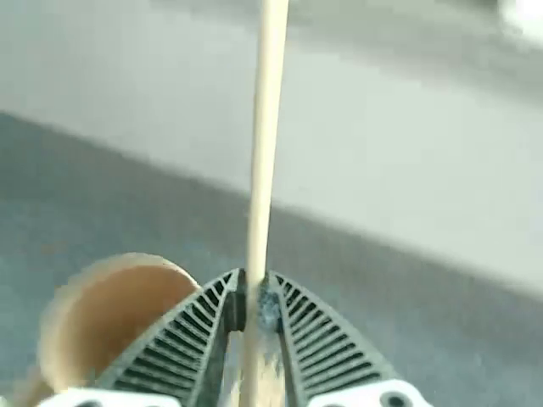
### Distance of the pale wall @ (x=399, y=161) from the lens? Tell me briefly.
0.423 m.

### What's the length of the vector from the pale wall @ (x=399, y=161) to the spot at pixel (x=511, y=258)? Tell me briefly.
approx 0.187 m

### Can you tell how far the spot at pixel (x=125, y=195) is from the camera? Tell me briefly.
Roughly 0.506 m.

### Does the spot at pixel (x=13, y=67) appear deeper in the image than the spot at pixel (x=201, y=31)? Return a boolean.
true

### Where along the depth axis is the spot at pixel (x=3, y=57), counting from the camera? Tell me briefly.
Maybe 0.490 m.

